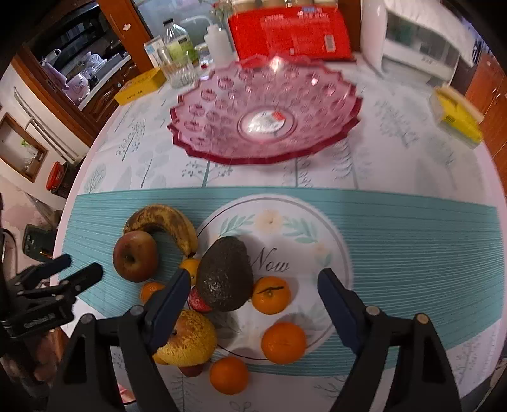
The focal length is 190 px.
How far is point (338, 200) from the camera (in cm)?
22.6
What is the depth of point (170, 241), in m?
0.249
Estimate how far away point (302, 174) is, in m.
0.248
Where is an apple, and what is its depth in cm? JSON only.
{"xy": [134, 254], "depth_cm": 19.6}
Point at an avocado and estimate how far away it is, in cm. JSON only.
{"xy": [224, 285], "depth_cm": 16.4}
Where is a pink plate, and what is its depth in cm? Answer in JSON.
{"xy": [277, 109], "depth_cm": 29.7}
